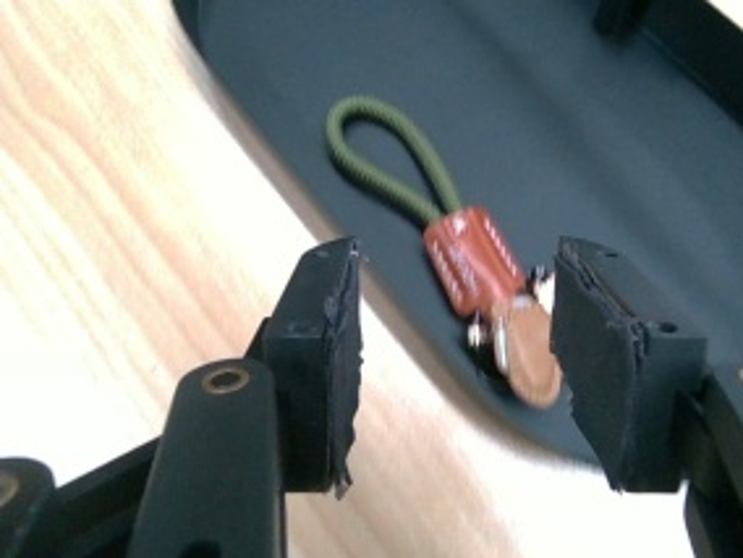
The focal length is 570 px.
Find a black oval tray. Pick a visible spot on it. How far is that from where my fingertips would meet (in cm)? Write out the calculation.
Where the fingertips would meet: pixel (454, 294), depth ≈ 11.2 cm
Black oval tray: pixel (637, 140), depth ≈ 21.6 cm
Forward = object depth - fingertip depth = 21.6 - 11.2 = 10.4 cm
Right of the fingertips ≈ 7.8 cm
Down from the fingertips ≈ -5.1 cm
Distance = √(forward² + right² + down²) = √(10.4² + 7.8² + (-5.1)²) = 14.0 cm
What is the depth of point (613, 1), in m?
0.220
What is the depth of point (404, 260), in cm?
20.5
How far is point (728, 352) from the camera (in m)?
0.192
